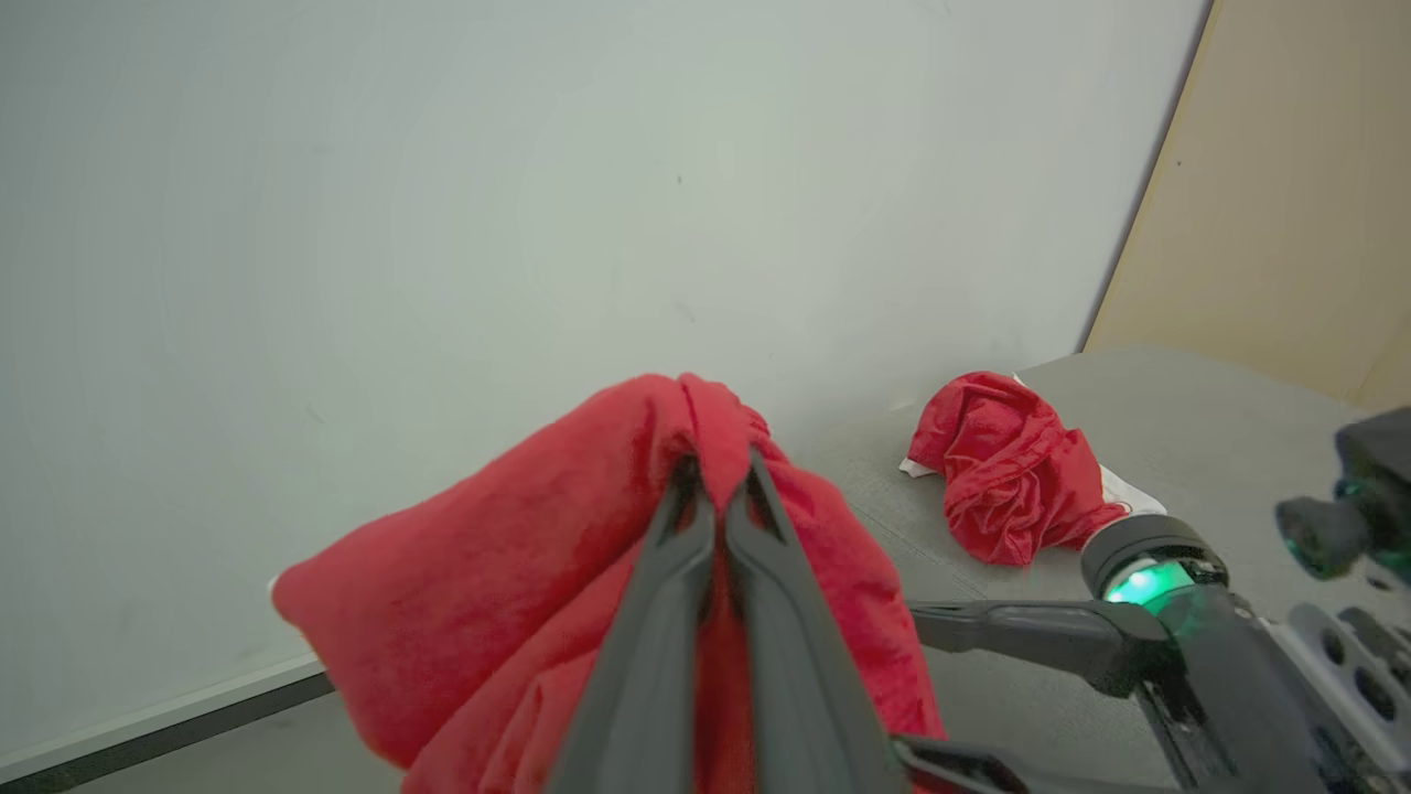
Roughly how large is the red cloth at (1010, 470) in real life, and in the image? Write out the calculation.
True size ≈ 16.2 cm
Endpoints: (957, 379), (1053, 545)
Size in pixels = √((1053 − 957)² + (545 − 379)²) = 192 px
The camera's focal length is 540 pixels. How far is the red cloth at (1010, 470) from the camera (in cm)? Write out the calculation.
Depth = focal length × true size / size in pixels = 540 × 16.2 / 192 = 45.6 cm
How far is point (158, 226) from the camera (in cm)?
39.1
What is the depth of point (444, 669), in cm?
10.3
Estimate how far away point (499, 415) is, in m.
0.621
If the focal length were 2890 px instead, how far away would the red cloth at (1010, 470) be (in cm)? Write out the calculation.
Depth = focal length × true size / size in pixels = 2890 × 16.2 / 192 = 243.8 cm
